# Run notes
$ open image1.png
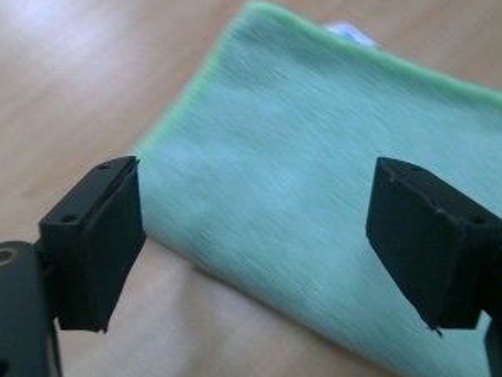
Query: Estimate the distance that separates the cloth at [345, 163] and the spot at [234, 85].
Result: 65mm.
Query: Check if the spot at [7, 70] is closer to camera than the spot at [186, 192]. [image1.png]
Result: No.
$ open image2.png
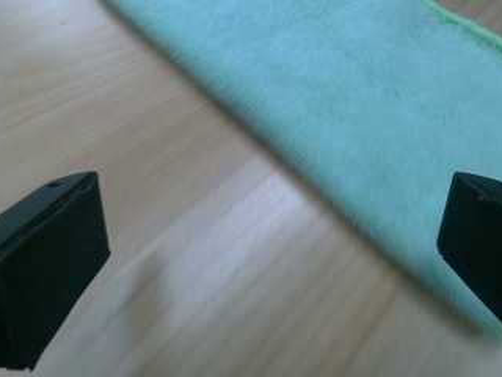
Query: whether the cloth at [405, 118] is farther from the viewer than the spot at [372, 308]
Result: Yes.
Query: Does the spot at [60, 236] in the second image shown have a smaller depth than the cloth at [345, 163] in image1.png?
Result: Yes.
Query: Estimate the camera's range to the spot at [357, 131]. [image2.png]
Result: 150mm.
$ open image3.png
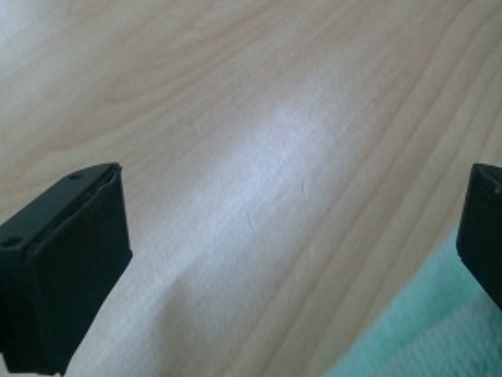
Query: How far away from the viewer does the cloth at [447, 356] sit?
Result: 97mm.
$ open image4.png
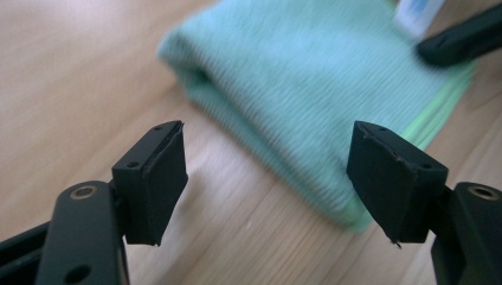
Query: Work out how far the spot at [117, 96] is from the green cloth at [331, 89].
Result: 110mm.
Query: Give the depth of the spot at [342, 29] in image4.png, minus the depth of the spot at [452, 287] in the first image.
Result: 62mm.
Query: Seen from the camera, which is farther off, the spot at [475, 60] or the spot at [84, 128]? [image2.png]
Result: The spot at [475, 60].
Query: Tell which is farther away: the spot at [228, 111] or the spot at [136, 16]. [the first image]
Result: The spot at [136, 16].
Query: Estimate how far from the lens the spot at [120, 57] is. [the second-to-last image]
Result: 183mm.
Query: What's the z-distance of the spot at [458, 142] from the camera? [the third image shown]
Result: 172mm.
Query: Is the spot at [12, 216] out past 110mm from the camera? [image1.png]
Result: Yes.
